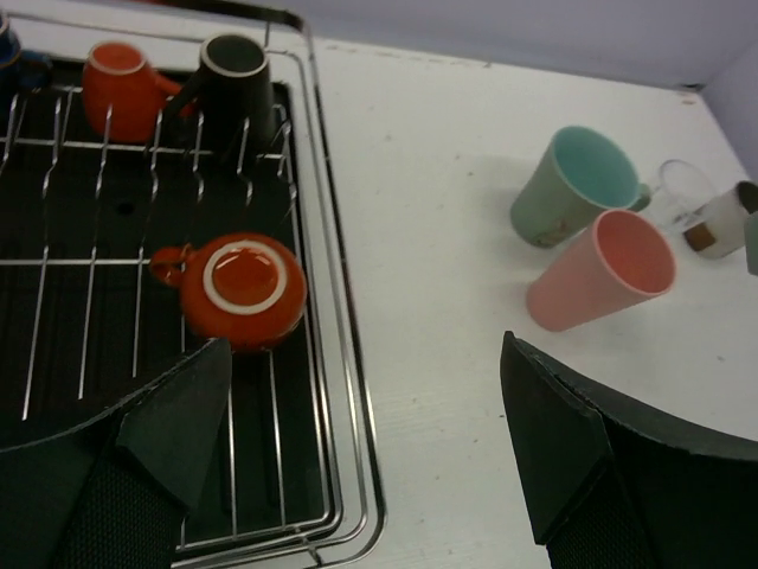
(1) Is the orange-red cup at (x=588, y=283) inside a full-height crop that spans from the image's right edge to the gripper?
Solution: yes
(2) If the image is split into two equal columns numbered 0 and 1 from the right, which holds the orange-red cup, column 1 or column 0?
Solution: column 0
